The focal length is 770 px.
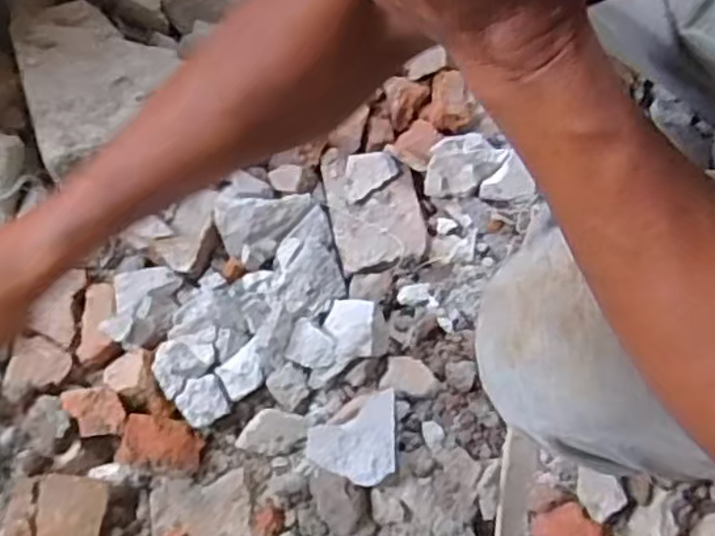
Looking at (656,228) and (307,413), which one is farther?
(307,413)

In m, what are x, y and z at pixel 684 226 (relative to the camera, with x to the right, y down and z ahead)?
(0.130, -0.017, 0.301)

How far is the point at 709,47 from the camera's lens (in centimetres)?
53.1

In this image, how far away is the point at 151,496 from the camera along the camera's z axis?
0.706m

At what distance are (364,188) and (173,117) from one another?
0.363 meters

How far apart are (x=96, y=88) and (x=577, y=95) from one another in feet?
1.843

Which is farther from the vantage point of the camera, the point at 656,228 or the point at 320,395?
the point at 320,395

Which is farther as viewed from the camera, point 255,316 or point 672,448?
point 255,316

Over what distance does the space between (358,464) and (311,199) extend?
0.843 feet

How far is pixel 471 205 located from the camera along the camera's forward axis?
741 mm

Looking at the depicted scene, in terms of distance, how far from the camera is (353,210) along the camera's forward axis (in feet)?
2.478

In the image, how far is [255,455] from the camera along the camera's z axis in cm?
72.4

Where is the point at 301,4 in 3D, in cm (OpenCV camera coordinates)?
(-2.9, -13.6, 38.7)

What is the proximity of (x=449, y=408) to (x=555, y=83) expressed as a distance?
0.439 m

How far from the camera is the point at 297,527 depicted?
2.225ft

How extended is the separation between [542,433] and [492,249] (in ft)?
1.169

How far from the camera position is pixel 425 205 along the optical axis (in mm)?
760

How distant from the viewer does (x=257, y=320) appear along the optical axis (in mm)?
739

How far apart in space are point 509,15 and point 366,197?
48.5 cm

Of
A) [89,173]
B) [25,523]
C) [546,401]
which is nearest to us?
[546,401]

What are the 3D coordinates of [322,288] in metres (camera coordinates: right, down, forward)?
(-0.034, 0.019, 0.740)

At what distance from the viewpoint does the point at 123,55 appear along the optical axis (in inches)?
29.31

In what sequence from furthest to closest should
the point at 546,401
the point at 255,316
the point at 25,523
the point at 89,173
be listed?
the point at 255,316 → the point at 25,523 → the point at 89,173 → the point at 546,401
